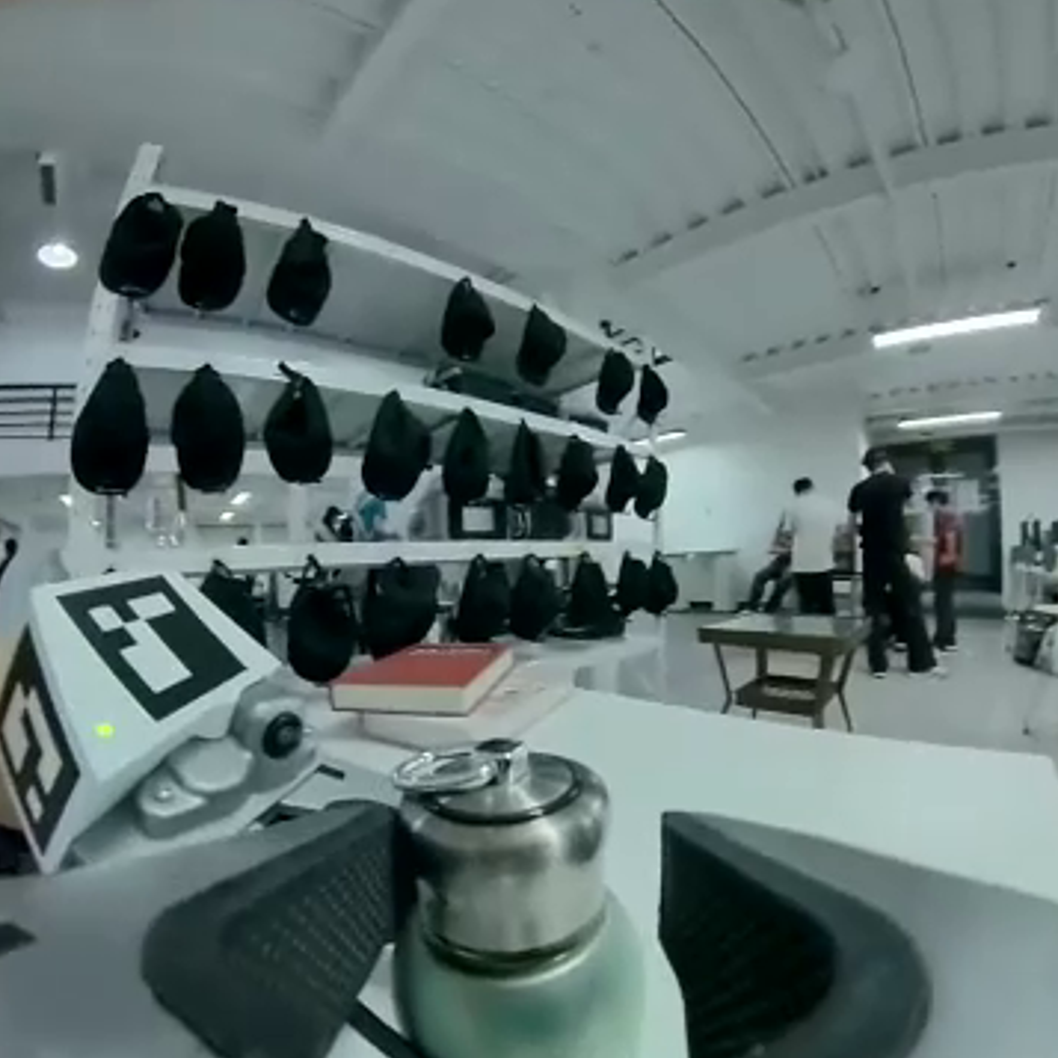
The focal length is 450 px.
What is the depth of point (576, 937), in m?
0.095
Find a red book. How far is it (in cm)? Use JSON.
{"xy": [422, 680], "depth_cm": 48.4}
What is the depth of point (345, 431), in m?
1.298
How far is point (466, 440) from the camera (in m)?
1.158
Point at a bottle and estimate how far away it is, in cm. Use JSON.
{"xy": [520, 958], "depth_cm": 9.2}
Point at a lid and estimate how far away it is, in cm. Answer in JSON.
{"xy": [493, 780], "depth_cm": 10.3}
